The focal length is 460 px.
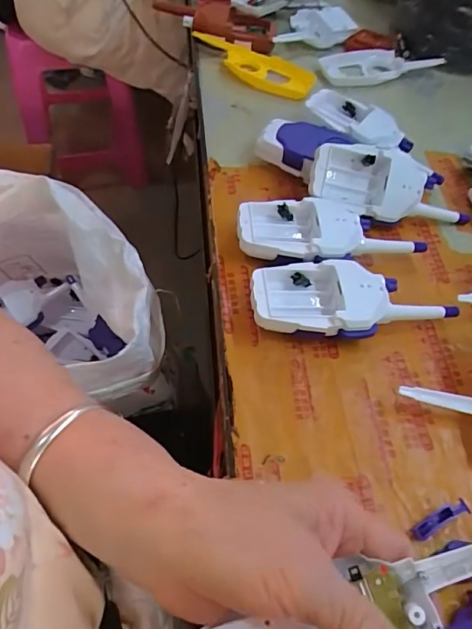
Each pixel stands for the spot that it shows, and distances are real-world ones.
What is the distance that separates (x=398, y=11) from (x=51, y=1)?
2.251 ft

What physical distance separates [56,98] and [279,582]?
173.0 centimetres

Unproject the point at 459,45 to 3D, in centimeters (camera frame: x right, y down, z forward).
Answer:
(28.6, -34.5, 59.6)

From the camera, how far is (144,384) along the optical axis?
17.12 inches

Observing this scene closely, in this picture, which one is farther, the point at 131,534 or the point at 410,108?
the point at 410,108

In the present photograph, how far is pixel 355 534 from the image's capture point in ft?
0.698

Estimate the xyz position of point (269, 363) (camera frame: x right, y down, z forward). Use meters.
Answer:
(0.026, 0.038, 0.361)

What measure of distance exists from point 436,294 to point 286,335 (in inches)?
6.05

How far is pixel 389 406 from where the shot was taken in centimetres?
34.7

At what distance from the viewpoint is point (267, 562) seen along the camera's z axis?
6.99 inches

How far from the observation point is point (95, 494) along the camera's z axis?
206 millimetres

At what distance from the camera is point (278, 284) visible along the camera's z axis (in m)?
0.377

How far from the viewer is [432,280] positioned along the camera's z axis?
1.401 feet

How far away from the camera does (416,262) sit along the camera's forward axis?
43.5 centimetres

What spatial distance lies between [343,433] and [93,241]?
1.040 feet

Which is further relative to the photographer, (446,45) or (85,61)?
(85,61)

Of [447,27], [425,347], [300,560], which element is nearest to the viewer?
[300,560]

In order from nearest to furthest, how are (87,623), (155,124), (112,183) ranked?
(87,623), (155,124), (112,183)

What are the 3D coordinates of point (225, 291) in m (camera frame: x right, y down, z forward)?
(-0.009, -0.020, 0.394)

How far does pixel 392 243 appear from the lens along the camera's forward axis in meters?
0.417

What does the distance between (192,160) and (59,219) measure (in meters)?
0.808

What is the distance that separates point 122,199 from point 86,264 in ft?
3.564

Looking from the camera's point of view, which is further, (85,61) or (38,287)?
(85,61)
